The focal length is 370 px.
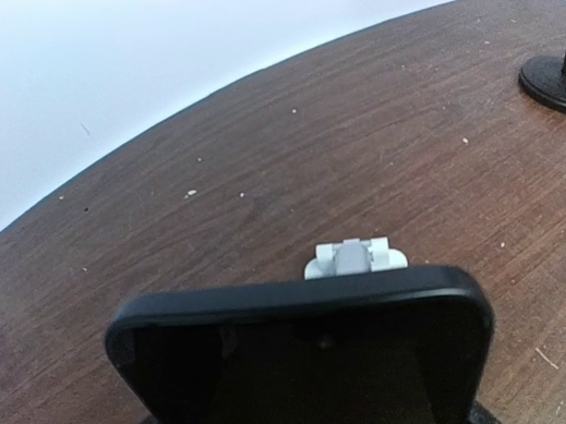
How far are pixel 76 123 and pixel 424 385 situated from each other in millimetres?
509

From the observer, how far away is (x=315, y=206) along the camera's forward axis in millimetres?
284

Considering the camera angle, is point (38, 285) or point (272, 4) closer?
point (38, 285)

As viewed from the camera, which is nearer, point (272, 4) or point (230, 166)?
point (230, 166)

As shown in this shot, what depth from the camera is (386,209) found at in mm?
262

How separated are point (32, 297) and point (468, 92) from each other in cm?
49.8

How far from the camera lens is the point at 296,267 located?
25.2cm

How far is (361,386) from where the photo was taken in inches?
2.35

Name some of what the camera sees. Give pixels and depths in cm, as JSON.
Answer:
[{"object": "small white stand", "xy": [356, 257], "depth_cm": 20.7}]

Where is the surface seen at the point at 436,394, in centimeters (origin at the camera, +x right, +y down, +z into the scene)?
(2.9, 3.5, 6.0)

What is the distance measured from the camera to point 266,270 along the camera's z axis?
0.256 metres

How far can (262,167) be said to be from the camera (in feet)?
1.097

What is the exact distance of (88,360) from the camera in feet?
0.808

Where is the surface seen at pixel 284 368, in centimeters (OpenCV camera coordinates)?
(0.0, 2.7, 5.9)

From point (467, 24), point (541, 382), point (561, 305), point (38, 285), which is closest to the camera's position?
point (541, 382)

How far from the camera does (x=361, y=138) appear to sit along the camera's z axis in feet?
1.062

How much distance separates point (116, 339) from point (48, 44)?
462 mm

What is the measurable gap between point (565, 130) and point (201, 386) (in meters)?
0.359
